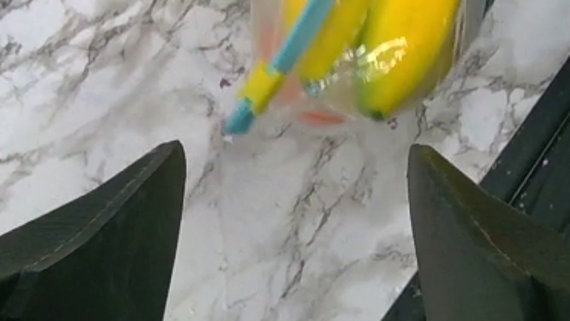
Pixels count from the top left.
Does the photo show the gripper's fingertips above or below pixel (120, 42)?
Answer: Below.
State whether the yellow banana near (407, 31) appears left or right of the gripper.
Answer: Right.
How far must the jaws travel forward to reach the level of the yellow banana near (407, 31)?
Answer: 0.065 metres.
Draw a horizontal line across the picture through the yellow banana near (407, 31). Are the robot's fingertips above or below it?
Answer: Below.
